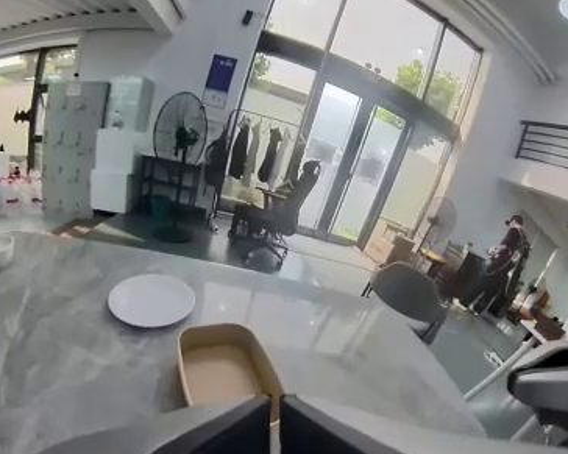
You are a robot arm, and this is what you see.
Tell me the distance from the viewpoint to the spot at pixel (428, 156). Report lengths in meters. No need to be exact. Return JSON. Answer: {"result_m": 3.8}
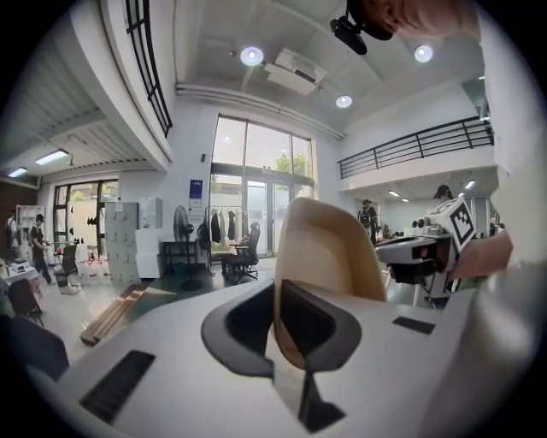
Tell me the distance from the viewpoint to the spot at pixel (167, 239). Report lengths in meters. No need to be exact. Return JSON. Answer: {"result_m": 2.4}
